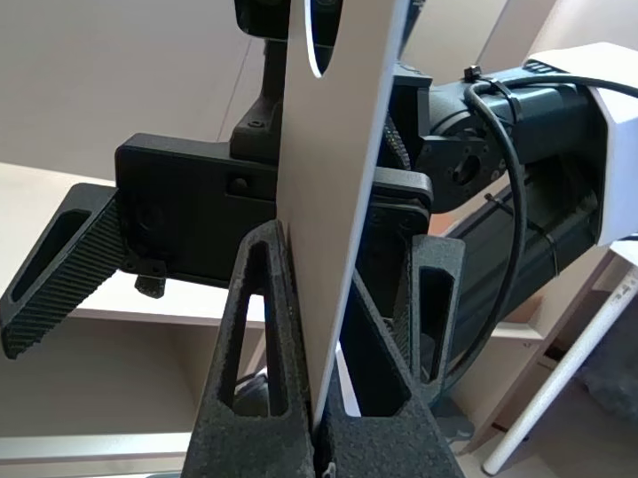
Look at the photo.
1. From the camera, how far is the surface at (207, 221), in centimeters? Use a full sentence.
Looking through the camera, the surface at (207, 221) is about 20.3 cm away.
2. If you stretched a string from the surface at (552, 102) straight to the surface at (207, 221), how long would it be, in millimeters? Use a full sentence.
The segment joining the surface at (552, 102) and the surface at (207, 221) has a length of 197 mm.
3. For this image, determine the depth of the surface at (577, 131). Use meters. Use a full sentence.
The surface at (577, 131) has a depth from the camera of 0.328 m.
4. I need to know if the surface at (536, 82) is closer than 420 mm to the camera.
yes
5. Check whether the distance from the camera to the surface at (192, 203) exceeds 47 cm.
no
